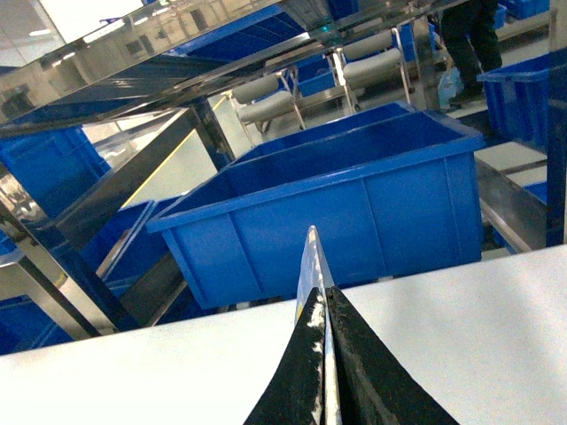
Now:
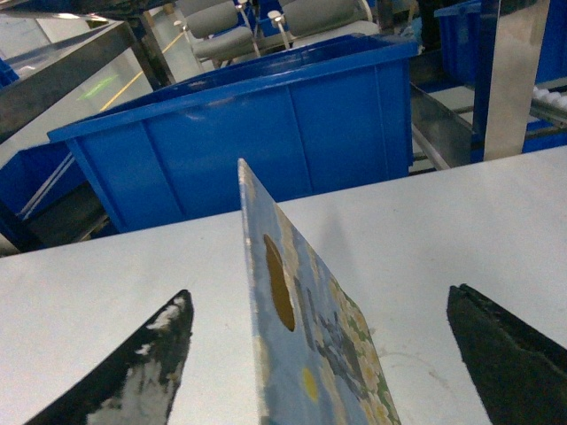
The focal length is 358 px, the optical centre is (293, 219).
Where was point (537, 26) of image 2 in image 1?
out of view
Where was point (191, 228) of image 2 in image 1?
[278, 311]
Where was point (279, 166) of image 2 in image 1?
[353, 247]
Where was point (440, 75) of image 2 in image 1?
[489, 133]
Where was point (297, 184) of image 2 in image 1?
[371, 263]
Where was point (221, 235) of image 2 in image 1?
hidden
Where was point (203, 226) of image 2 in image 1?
[289, 309]
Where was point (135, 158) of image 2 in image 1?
[219, 243]
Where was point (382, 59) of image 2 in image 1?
[451, 152]
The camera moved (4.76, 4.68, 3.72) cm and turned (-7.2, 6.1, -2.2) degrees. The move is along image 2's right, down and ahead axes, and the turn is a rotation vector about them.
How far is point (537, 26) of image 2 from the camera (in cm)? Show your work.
Match in image 1: out of view, so can't triangulate
Estimated depth: about 29.5 cm
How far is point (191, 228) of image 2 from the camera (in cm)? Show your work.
Match in image 1: (278, 311)
Lens distortion: small
Without the rotation = (278, 311) rotated by (7.2, -6.1, 2.2) degrees = (238, 264)
Shift in x = 238 - 191 = 47 px
Pixels from centre = 238 - 293 = -55 px
Depth = (focal length * move right - pixels from centre * move ahead) / shift = (358 * 4.76 - (-55) * 3.72) / 47 = (1704.08 - (-204.6)) / 47 = 1908.68 / 47 = 40.6 cm
